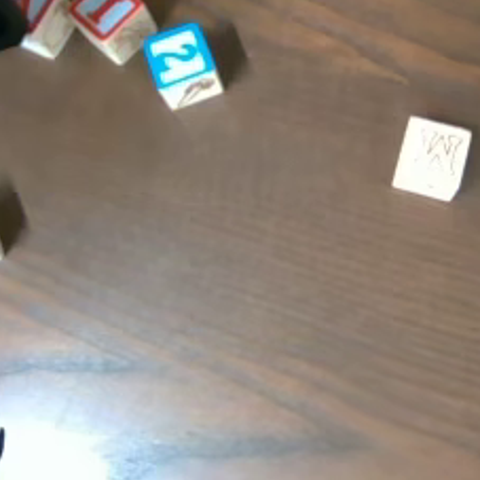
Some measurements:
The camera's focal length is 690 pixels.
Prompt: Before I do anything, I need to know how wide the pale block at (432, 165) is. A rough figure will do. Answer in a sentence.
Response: Side to side, the width of the pale block at (432, 165) is about 30 mm.

